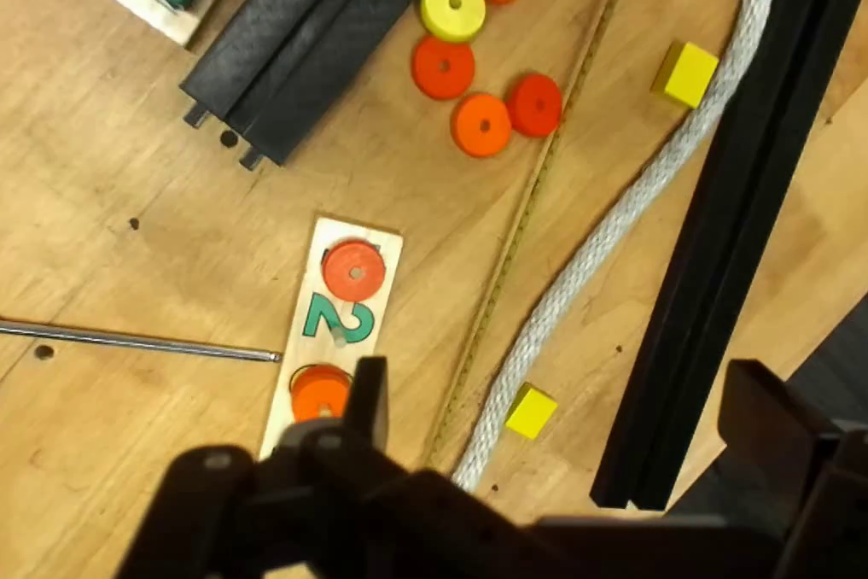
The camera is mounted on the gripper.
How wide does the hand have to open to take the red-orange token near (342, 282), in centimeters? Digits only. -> 3.6
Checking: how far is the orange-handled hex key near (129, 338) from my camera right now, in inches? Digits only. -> 14.0
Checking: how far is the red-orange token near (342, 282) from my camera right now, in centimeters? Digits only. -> 36.5
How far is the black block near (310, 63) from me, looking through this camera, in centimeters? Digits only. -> 33.1
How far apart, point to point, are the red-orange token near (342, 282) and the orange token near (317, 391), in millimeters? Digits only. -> 67
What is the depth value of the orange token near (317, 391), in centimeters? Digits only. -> 37.1
